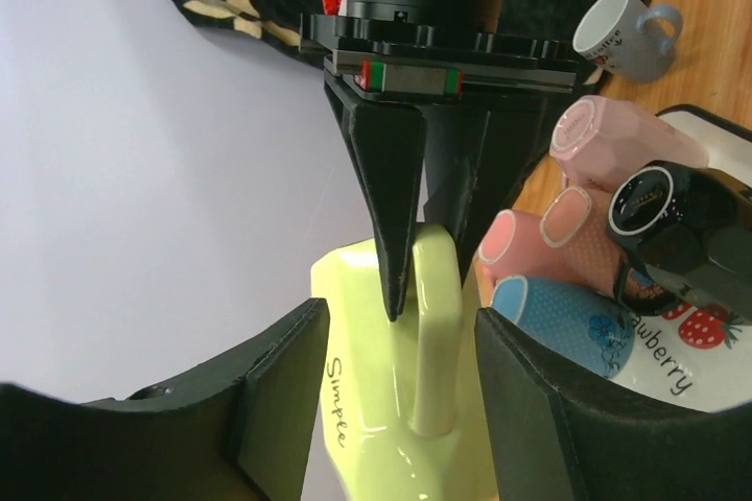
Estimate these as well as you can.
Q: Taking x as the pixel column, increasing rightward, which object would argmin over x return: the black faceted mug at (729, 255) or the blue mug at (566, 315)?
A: the blue mug
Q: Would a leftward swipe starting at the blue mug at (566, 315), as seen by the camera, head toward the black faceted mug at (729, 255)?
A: no
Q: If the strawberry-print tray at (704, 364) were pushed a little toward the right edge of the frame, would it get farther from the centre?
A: yes
